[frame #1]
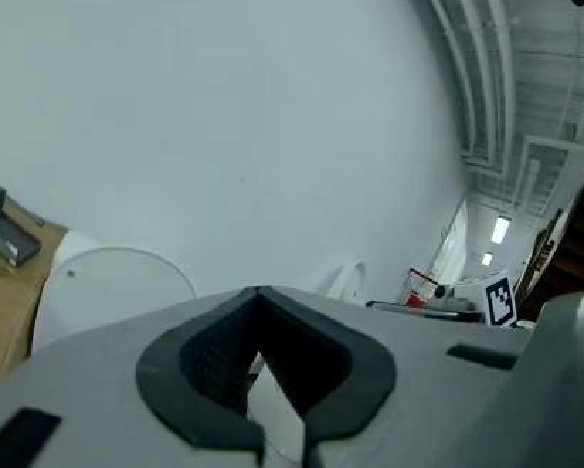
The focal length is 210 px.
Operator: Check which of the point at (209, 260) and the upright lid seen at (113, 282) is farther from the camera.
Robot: The point at (209, 260).
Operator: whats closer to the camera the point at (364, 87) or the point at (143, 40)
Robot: The point at (143, 40).
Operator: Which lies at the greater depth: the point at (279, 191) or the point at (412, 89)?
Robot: The point at (412, 89).
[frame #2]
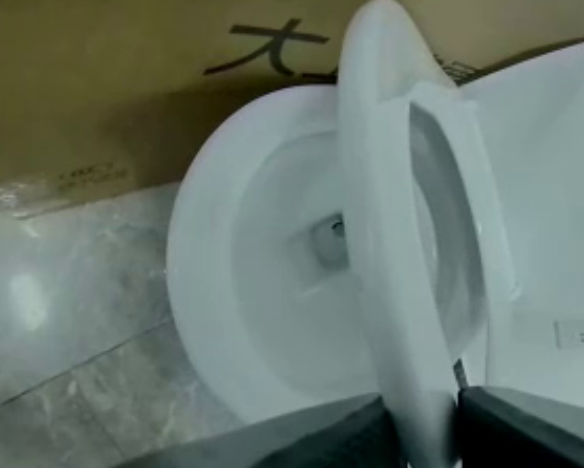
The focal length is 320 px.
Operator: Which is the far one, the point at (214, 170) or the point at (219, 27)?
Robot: The point at (214, 170).
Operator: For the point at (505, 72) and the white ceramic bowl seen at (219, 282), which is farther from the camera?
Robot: The point at (505, 72).
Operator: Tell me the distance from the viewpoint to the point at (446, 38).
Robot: 24.4 centimeters.
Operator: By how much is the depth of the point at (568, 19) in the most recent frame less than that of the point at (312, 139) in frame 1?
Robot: 56.3 centimeters.
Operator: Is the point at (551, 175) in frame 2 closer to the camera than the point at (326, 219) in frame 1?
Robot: Yes.
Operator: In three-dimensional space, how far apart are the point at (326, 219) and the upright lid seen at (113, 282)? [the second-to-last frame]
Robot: 82.8 centimeters.
